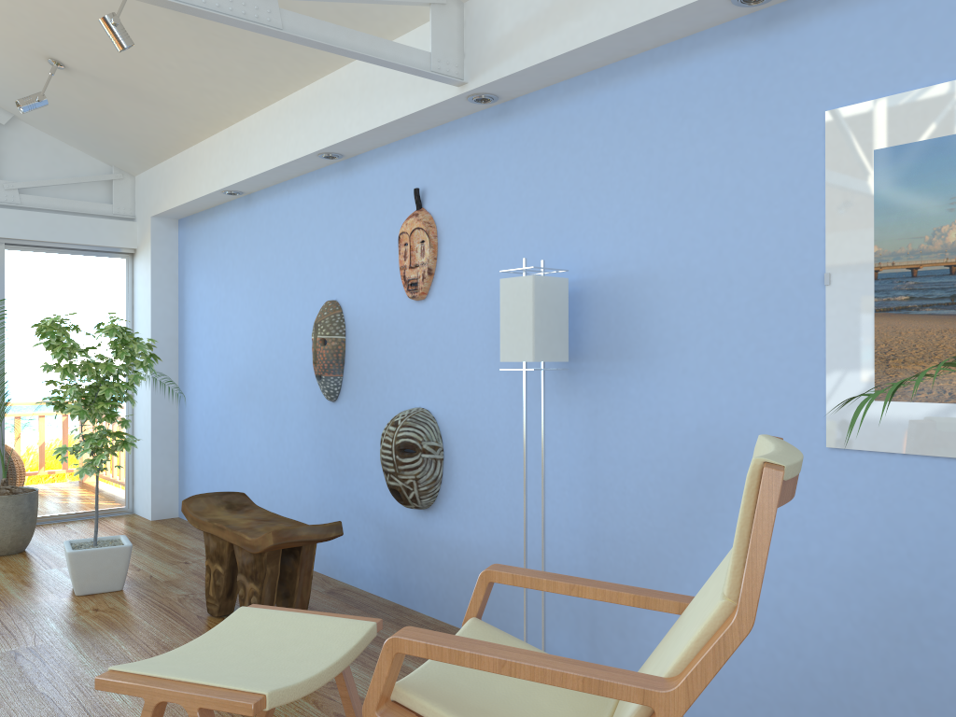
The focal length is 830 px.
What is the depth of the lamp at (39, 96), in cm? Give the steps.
Endpoints: (61, 62), (21, 113)
Real span ≈ 37.1 cm
Span in the image = √((61 - 21)² + (113 - 62)²) = 65 px
Distance = focal length · real span / span in the image = 830 · 37.1 / 65 = 473.7 cm
